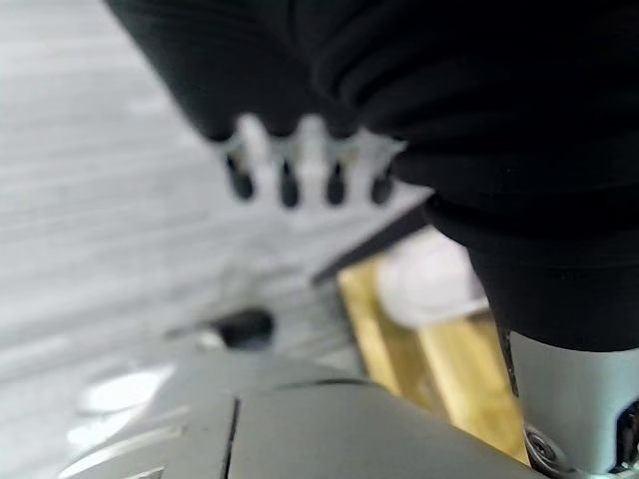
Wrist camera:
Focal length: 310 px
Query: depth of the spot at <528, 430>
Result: 11.4 centimetres
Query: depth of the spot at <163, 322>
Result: 51.6 centimetres
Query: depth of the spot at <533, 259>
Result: 6.8 centimetres
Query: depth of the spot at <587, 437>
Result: 9.9 centimetres
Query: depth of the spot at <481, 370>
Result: 32.8 centimetres
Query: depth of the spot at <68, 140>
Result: 54.2 centimetres
